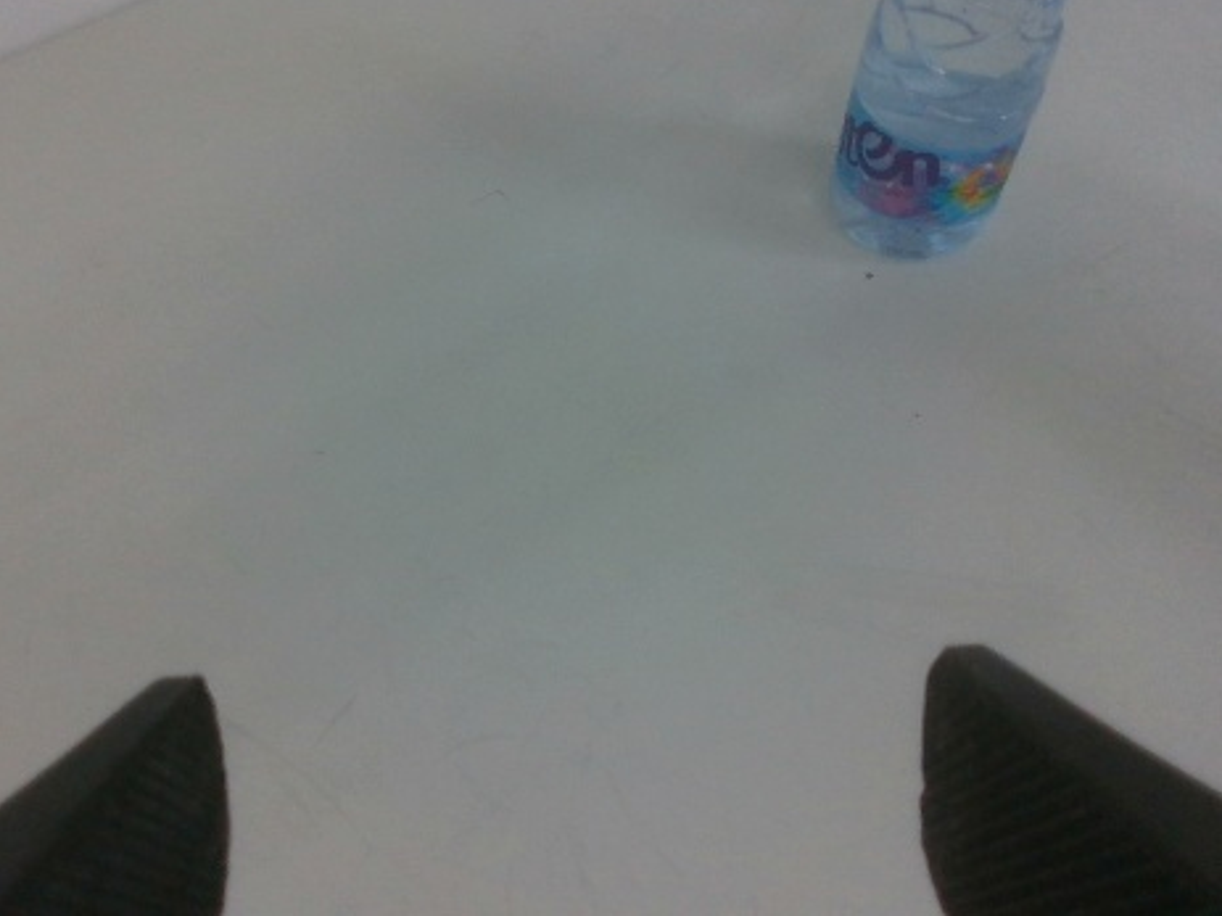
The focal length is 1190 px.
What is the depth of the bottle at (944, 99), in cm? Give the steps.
Real span: about 6.1 cm
Edges: (857, 71), (1027, 127)
Apparent span = sqrt((1027 - 857)^2 + (127 - 71)^2) = 179 px
Distance = focal length * real span / apparent span = 1190 * 6.1 / 179 = 40.6 cm
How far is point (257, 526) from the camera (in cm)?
40.9
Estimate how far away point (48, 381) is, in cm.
45.1
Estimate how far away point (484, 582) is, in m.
0.39
